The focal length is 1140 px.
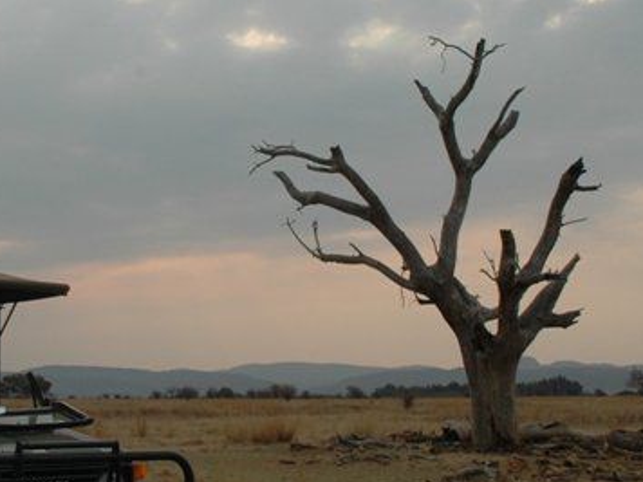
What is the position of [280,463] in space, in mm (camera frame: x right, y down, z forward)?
(-747, 3988, 20650)

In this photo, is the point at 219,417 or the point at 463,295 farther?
the point at 219,417

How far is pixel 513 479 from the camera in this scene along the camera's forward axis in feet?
56.2

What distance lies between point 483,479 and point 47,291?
945cm

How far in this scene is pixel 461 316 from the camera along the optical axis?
22.1 meters

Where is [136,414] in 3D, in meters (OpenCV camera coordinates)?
(-7.43, 6.99, 45.46)

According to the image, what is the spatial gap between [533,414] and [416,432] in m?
20.8

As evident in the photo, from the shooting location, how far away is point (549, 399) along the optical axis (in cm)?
7293

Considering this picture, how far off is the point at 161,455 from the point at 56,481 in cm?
92

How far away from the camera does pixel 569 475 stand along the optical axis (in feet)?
58.2

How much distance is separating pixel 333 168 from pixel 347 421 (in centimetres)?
1746

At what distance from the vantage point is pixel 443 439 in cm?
2414

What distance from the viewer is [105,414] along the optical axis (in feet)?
145

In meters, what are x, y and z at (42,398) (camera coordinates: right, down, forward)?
(-2.29, 1.30, 9.20)

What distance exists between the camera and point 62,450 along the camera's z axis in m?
7.39

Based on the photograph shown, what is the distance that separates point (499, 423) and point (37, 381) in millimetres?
14205

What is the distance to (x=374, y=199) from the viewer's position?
23.0 m

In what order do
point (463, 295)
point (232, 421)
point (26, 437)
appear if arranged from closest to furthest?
point (26, 437) → point (463, 295) → point (232, 421)

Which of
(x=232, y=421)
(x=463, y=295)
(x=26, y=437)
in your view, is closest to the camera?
(x=26, y=437)

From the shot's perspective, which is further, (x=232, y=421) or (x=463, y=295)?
(x=232, y=421)

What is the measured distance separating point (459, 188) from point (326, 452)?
580 centimetres

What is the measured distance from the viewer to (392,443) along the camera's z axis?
24199 millimetres

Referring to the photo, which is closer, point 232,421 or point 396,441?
point 396,441
